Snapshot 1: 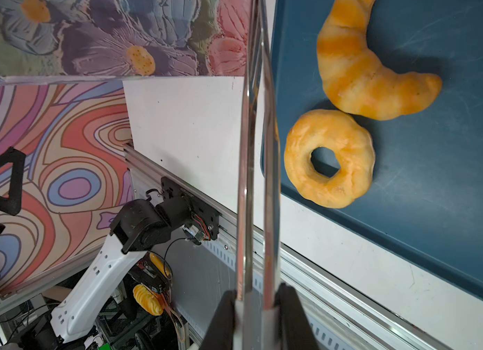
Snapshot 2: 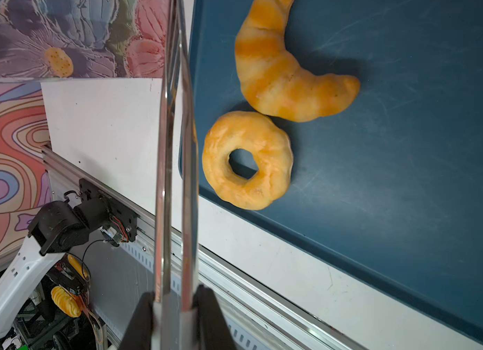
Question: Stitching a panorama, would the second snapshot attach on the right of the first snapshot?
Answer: yes

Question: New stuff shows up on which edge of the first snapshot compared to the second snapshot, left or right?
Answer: left

